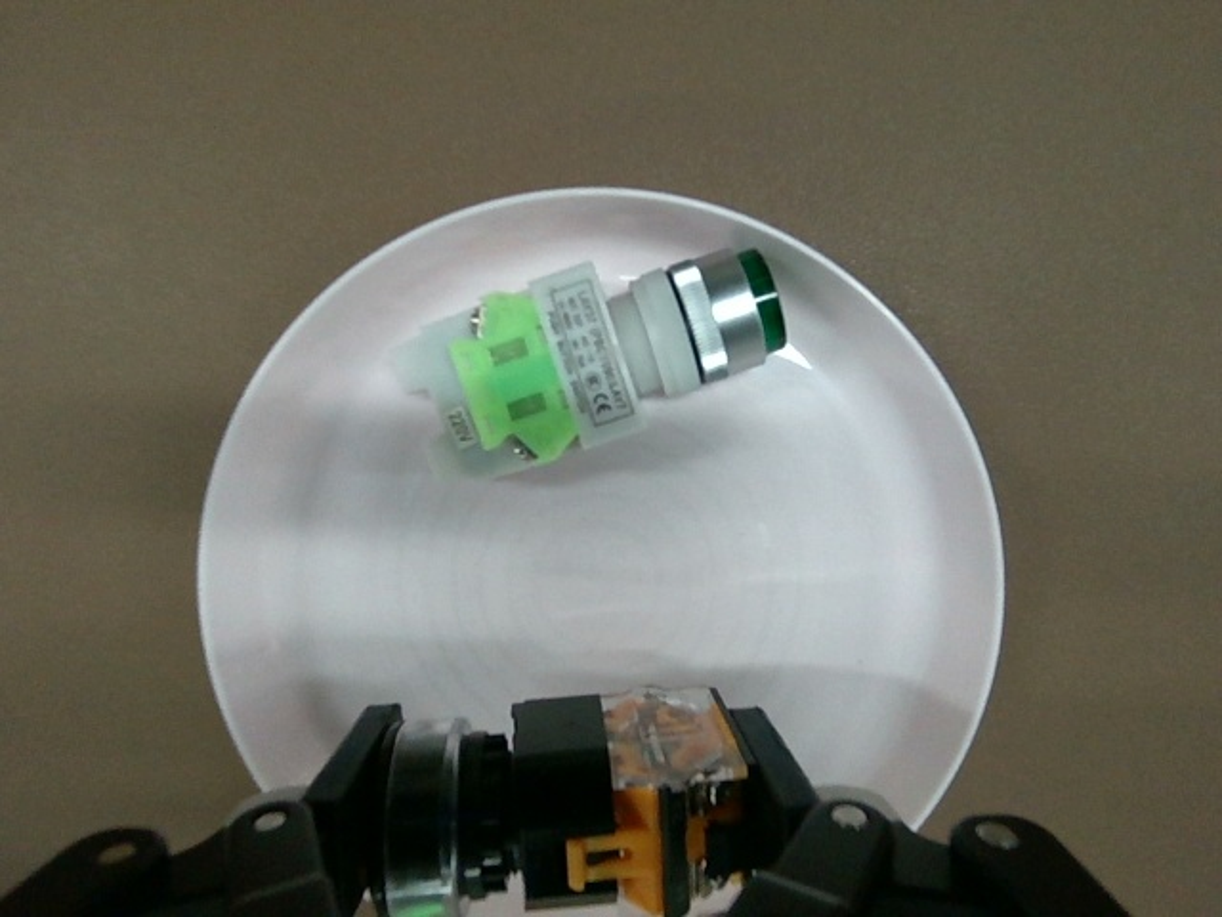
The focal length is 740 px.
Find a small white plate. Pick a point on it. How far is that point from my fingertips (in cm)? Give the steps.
Where the fingertips would meet: pixel (566, 730), depth ≈ 16.4 cm
Small white plate: pixel (787, 545), depth ≈ 18.1 cm
Ahead = object depth − fingertip depth = 18.1 − 16.4 = 1.7 cm
Right of the fingertips ≈ 5.3 cm
Down from the fingertips ≈ -3.9 cm
Distance = √(ahead² + right² + down²) = √(1.7² + 5.3² + (-3.9)²) = 6.8 cm
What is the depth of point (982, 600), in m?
0.166
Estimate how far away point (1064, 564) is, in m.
0.182
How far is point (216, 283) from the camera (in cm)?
18.2
